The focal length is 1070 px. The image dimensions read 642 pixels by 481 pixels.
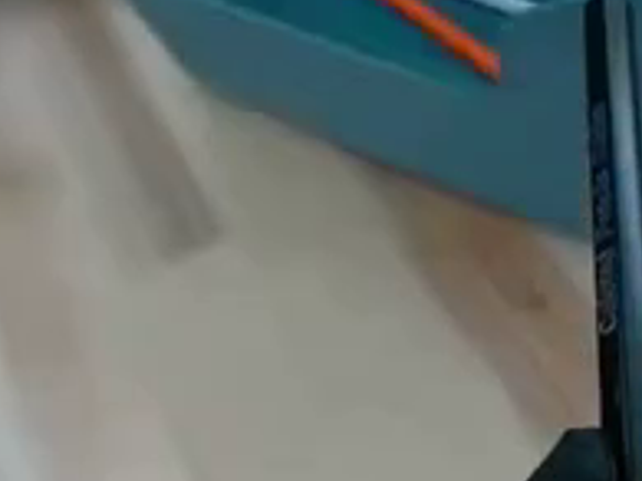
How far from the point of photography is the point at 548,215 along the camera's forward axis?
1.134 ft

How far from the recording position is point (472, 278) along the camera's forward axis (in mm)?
358

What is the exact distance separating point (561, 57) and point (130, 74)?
0.257 metres

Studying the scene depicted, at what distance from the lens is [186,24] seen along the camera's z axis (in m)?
0.394

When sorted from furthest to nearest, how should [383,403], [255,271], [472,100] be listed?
[255,271] → [383,403] → [472,100]

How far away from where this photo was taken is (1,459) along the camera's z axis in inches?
14.58

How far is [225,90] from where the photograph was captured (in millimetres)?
437

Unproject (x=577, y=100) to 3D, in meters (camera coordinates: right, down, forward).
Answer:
(0.068, -0.037, 0.278)

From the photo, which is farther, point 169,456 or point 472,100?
point 169,456

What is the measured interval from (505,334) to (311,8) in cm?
19.1

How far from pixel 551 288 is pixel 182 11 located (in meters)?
0.158

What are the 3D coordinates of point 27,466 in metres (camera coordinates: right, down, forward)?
(-0.092, 0.073, 0.365)

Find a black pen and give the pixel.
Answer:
[614,232]

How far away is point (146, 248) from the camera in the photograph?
0.411 meters

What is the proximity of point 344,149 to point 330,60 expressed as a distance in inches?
3.10

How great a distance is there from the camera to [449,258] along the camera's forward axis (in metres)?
0.366

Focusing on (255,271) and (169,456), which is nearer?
(169,456)

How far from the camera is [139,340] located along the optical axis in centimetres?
38.5
